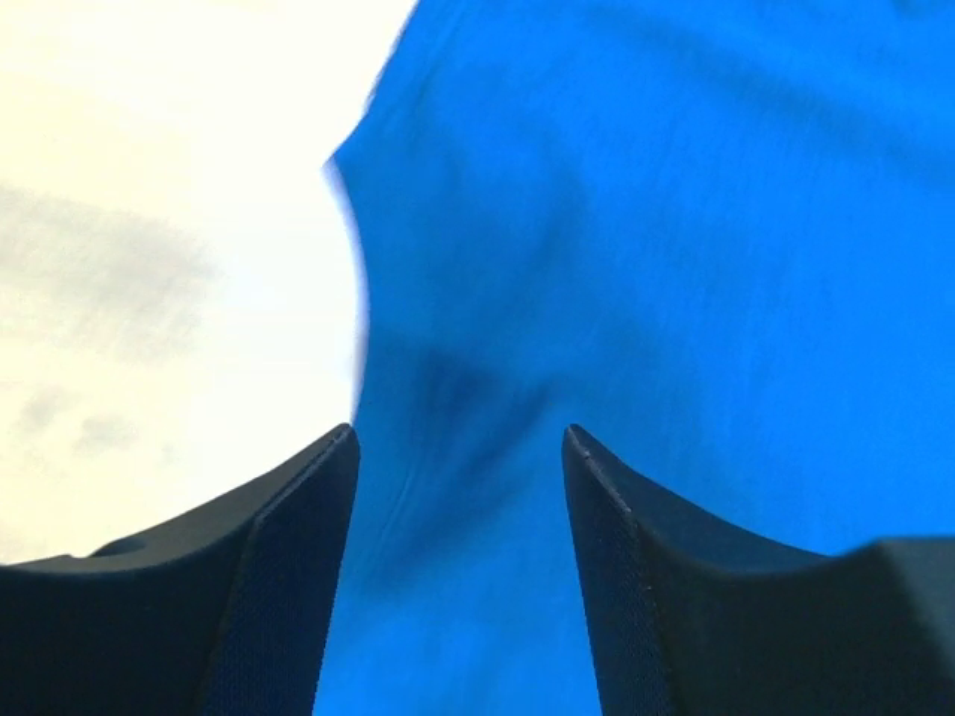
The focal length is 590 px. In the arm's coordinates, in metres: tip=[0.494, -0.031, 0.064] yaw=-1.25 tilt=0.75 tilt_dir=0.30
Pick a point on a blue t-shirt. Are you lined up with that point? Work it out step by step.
Blue t-shirt: pixel (658, 223)
Where the gripper would land if lowered straight down: (459, 409)
Gap right in the picture ≈ 0.059 m
Gap up in the picture ≈ 0.058 m
Picture right, in the arm's axes = (cos(yaw), sin(yaw)) = (cos(-1.25), sin(-1.25)) = (0.315, -0.949)
Picture up, in the arm's axes = (-sin(yaw), cos(yaw)) = (0.949, 0.315)
Move = gap right × picture right + gap up × picture up = 0.059 × (0.315, -0.949) + 0.058 × (0.949, 0.315) = (0.074, -0.038) m
New position = tip + move = (0.494, -0.031) + (0.074, -0.038) = (0.568, -0.069) m
Distance to move = √(0.074² + (-0.038)²) = 0.083 m
Lined up (within 0.02 m)? 0.083 ≥ 0.02, so no
